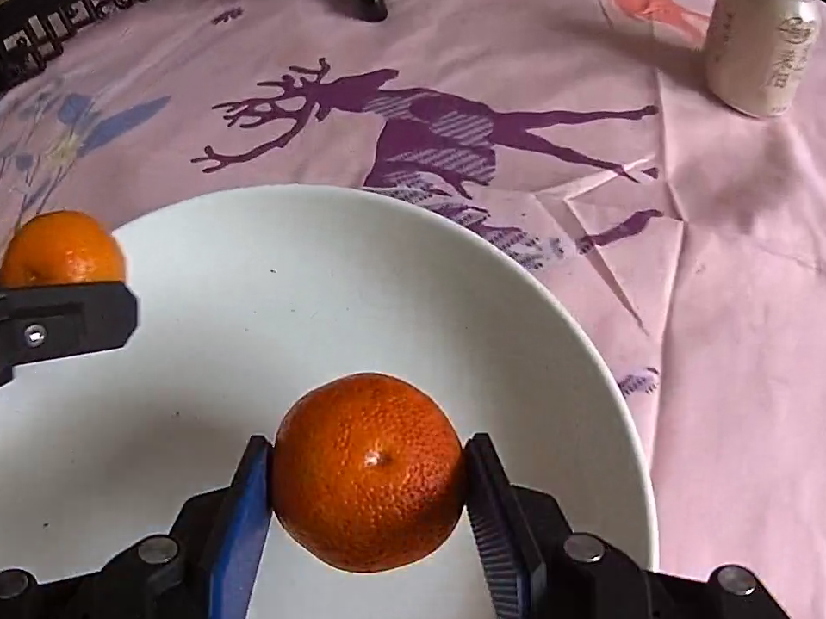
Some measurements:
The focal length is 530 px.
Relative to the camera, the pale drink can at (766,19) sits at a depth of 18cm.
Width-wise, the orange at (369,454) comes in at 4cm.
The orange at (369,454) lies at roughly 11cm from the camera.
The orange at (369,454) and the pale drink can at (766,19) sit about 28cm from each other.
